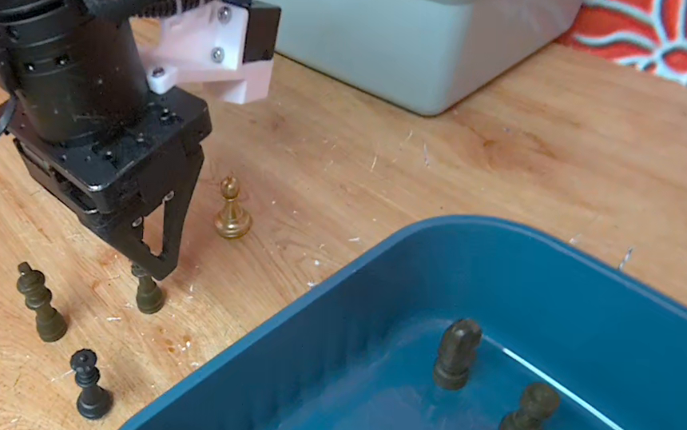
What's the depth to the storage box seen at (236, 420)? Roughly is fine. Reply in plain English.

Depth: 24 cm.

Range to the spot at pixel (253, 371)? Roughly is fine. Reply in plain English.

It's 24 cm away.

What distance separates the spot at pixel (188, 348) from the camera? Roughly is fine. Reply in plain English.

That's 30 cm.

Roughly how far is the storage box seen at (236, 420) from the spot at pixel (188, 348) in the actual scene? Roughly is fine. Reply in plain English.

8 cm

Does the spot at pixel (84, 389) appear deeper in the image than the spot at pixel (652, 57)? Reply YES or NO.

NO

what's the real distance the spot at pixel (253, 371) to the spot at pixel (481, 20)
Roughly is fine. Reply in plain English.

Just about 31 cm.

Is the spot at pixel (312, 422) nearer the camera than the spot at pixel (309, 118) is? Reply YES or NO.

YES

